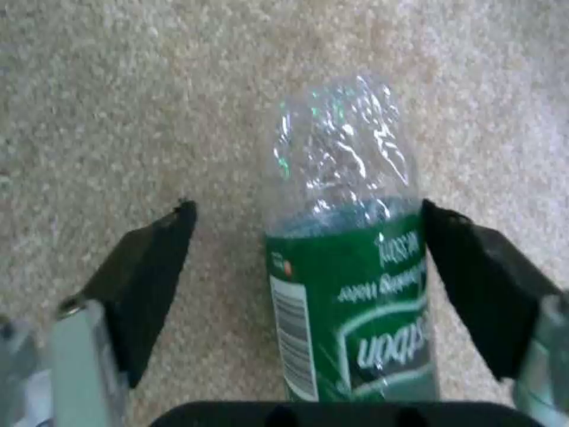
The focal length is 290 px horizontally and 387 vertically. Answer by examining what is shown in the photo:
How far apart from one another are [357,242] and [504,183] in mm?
134

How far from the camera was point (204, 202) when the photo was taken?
0.125 meters

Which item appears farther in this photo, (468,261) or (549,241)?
(549,241)

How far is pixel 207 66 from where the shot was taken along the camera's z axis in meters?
0.124

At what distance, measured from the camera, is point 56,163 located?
4.19 inches

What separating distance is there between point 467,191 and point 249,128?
0.422 feet

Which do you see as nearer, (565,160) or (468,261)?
(468,261)

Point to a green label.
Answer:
(349, 278)

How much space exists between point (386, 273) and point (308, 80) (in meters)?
0.080

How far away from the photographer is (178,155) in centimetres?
12.1

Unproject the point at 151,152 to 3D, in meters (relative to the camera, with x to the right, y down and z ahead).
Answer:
(-0.055, -0.019, 0.117)

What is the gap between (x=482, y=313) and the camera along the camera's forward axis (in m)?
0.090

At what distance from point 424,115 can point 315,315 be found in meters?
0.112

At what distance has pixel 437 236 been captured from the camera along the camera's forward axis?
0.112 m

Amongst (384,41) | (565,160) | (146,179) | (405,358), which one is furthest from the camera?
(565,160)

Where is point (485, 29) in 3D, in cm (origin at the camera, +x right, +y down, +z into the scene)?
(11.6, -8.0, 16.5)

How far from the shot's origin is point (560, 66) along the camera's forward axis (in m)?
0.179

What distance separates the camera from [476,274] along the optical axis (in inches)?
3.64
